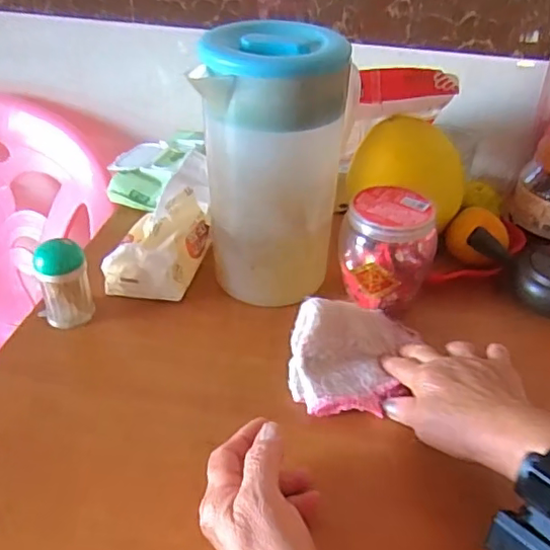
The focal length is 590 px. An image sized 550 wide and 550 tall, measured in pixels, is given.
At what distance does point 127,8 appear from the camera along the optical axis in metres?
0.849

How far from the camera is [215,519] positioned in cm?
36.0

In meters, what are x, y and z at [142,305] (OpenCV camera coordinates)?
(-0.146, 0.033, 0.654)

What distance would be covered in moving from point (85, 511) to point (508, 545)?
0.984 feet

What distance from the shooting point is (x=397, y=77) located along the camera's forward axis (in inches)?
25.26

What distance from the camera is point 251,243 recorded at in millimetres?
582

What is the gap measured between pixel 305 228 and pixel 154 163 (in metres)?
0.325

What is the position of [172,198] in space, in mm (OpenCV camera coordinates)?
(-107, -81, 622)

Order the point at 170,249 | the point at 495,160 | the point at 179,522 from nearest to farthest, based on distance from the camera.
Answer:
the point at 179,522, the point at 170,249, the point at 495,160

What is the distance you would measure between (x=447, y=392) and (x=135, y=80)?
29.08 inches

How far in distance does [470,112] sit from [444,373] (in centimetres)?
51.5

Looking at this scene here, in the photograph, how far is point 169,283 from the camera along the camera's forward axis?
614 mm

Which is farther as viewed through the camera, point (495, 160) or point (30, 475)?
point (495, 160)

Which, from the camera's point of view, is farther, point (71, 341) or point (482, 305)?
point (482, 305)

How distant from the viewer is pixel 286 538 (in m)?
0.340

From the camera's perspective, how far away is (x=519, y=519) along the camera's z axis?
0.392 meters

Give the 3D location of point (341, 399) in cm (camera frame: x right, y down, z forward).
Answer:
(5.8, 10.8, 51.4)

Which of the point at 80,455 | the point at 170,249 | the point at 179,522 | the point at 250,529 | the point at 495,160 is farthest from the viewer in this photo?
the point at 495,160

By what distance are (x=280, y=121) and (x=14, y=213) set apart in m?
0.660

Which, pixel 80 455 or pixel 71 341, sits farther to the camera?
pixel 71 341

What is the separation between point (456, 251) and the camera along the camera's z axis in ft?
2.254

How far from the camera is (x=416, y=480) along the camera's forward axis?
0.469 meters

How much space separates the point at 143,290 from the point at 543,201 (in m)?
0.472
